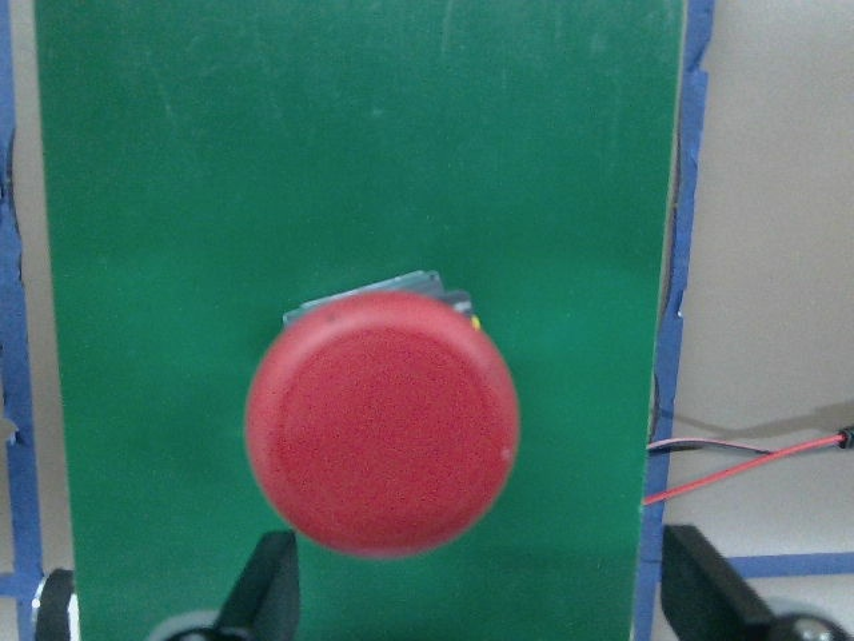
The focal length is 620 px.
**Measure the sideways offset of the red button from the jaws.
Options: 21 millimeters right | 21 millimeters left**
21 millimeters left

